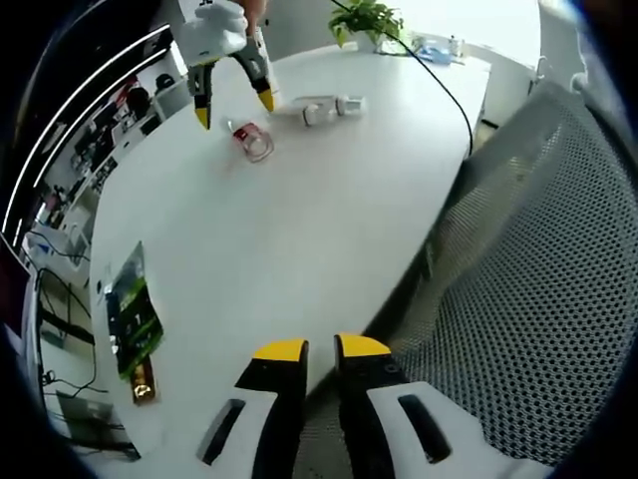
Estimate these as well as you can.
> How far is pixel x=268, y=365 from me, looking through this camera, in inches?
3.0in
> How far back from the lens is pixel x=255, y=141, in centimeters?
24.5cm
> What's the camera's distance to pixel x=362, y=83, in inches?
15.1in
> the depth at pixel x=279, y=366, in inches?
3.0in
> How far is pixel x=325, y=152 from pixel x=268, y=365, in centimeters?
22.7cm
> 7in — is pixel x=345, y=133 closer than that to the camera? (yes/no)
no
